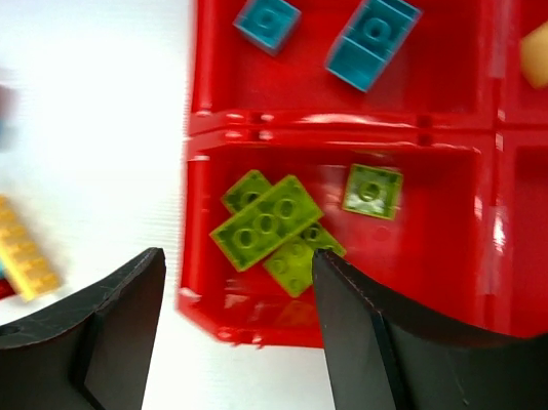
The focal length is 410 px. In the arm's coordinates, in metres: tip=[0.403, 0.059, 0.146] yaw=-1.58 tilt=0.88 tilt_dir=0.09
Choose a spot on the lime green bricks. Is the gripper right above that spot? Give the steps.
Lime green bricks: at (266, 224)
Going straight down, the gripper lands at: (260, 236)
Offset right in the image: about 0.004 m
Offset up in the image: about 0.008 m
Image right, in the arm's axes = (cos(yaw), sin(yaw)) = (cos(-1.58), sin(-1.58)) = (-0.009, -1.000)
Image up, in the arm's axes = (-sin(yaw), cos(yaw)) = (1.000, -0.009)
Move = offset right * image right + offset up * image up = 0.004 * (-0.009, -1.000) + 0.008 * (1.000, -0.009) = (0.008, -0.004) m
Target = tip + move = (0.403, 0.059) + (0.008, -0.004) = (0.411, 0.055) m
Distance to move = sqrt(0.008^2 + (-0.004)^2) = 0.009 m
Lined up (within 0.02 m)? 0.009 < 0.02, so yes
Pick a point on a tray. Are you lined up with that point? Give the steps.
Tray: at (343, 128)
Going straight down, the gripper lands at: (260, 236)
Offset right in the image: about 0.047 m
Offset up in the image: about 0.060 m
Image right, in the arm's axes = (cos(yaw), sin(yaw)) = (cos(-1.58), sin(-1.58)) = (-0.009, -1.000)
Image up, in the arm's axes = (-sin(yaw), cos(yaw)) = (1.000, -0.009)
Move = offset right * image right + offset up * image up = 0.047 * (-0.009, -1.000) + 0.060 * (1.000, -0.009) = (0.060, -0.048) m
Target = tip + move = (0.403, 0.059) + (0.060, -0.048) = (0.463, 0.011) m
Distance to move = sqrt(0.060^2 + (-0.048)^2) = 0.077 m
Lined up (within 0.02 m)? 0.077 >= 0.02, so no
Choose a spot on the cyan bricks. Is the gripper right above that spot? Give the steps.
Cyan bricks: at (373, 24)
Going straight down, the gripper lands at: (260, 236)
Offset right in the image: about 0.071 m
Offset up in the image: about 0.132 m
Image right, in the arm's axes = (cos(yaw), sin(yaw)) = (cos(-1.58), sin(-1.58)) = (-0.009, -1.000)
Image up, in the arm's axes = (-sin(yaw), cos(yaw)) = (1.000, -0.009)
Move = offset right * image right + offset up * image up = 0.071 * (-0.009, -1.000) + 0.132 * (1.000, -0.009) = (0.131, -0.072) m
Target = tip + move = (0.403, 0.059) + (0.131, -0.072) = (0.534, -0.013) m
Distance to move = sqrt(0.131^2 + (-0.072)^2) = 0.149 m
Lined up (within 0.02 m)? 0.149 >= 0.02, so no
